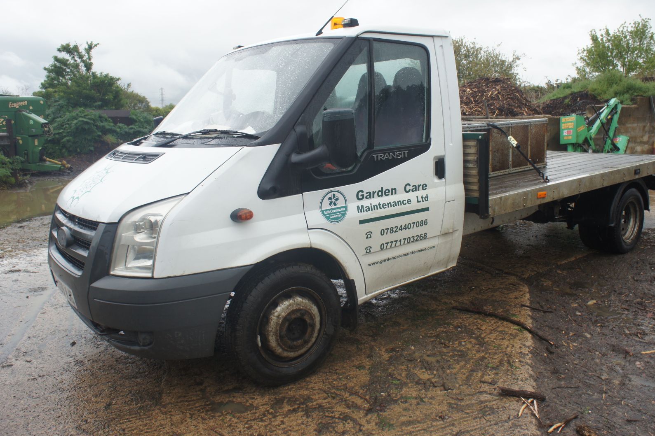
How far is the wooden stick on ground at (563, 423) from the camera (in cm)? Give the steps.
Edge pixels: (549, 433), (575, 413)
Actual size ~ 18.3 cm
Size in pixels = sqrt((575 - 549)**2 + (433 - 413)**2) = 33 px
Focal length ~ 500 px
Distance from the camera = focal length * actual size / size in pixels = 500 * 18.3 / 33 = 277.3 cm
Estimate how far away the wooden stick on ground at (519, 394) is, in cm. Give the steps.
Edge pixels: (500, 390), (545, 397)
Actual size ~ 27.7 cm
Size in pixels = sqrt((545 - 500)**2 + (397 - 390)**2) = 46 px
Distance from the camera = focal length * actual size / size in pixels = 500 * 27.7 / 46 = 301.1 cm
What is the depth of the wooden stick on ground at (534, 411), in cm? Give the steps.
Edge pixels: (521, 398), (543, 426)
Actual size ~ 20.6 cm
Size in pixels = sqrt((543 - 521)**2 + (426 - 398)**2) = 36 px
Distance from the camera = focal length * actual size / size in pixels = 500 * 20.6 / 36 = 286.1 cm
